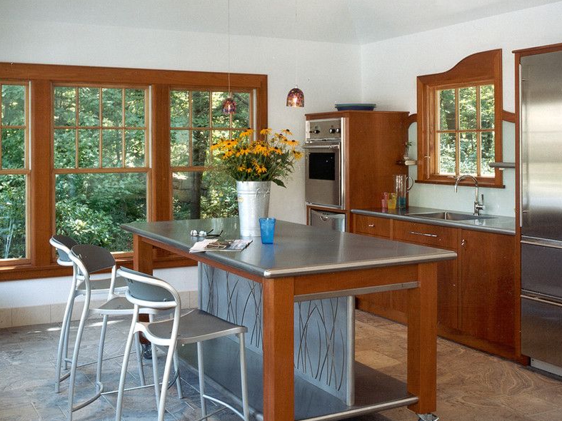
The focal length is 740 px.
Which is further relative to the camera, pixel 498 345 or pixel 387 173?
pixel 387 173

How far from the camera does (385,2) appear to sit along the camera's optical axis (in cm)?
689

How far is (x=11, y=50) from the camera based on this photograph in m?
6.24

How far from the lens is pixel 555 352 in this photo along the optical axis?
4.74 meters

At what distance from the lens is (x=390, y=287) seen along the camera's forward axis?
3.71 metres

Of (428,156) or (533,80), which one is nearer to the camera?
(533,80)

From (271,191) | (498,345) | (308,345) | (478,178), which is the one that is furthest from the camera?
(271,191)

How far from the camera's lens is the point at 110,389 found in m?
4.66

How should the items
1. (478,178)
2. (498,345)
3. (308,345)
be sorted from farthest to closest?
(478,178) > (498,345) > (308,345)

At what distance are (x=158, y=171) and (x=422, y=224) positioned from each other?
255cm

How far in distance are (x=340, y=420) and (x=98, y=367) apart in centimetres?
155

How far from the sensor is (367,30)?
753 centimetres

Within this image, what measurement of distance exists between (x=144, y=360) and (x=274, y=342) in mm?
2247

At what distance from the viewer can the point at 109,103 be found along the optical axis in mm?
6789

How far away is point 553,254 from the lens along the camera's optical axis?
15.5ft

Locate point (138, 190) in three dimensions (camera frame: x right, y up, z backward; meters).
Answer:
(-1.36, 0.19, -6.98)

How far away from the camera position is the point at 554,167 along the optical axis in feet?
15.3

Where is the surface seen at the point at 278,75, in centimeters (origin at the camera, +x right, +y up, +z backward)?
(-2, 137, -749)

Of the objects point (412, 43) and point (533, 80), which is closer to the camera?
point (533, 80)

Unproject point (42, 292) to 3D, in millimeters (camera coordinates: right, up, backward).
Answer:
(-2114, -731, -6478)

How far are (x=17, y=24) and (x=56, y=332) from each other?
264cm

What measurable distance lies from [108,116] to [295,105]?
86.9 inches

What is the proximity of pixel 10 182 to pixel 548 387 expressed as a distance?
15.2 ft
